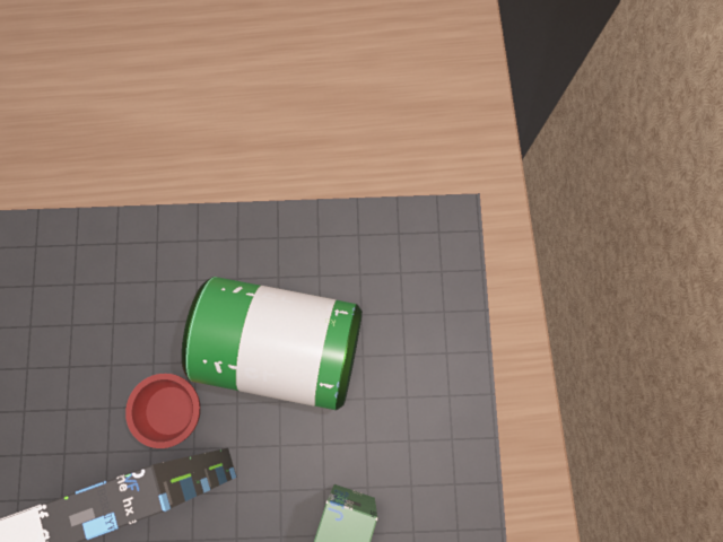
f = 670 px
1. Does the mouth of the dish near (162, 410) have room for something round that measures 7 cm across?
no
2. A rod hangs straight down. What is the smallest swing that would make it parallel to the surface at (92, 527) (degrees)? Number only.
90
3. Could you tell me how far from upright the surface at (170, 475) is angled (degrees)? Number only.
0
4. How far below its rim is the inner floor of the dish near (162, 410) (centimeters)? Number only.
2
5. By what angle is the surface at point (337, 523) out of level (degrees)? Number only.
0
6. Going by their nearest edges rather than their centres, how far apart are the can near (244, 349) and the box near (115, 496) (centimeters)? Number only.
4
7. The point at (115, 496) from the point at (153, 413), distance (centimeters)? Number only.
19
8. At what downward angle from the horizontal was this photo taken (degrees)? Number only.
78
